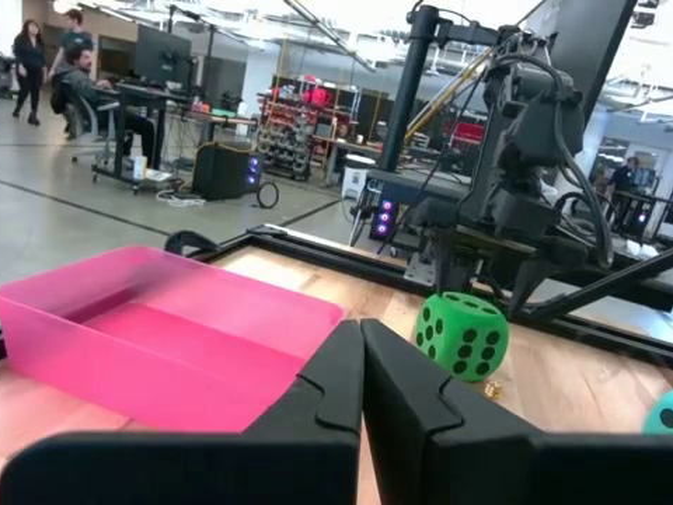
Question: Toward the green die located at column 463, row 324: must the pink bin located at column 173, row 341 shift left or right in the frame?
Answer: Right.

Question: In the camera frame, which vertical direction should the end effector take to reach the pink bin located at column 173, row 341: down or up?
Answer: Down.

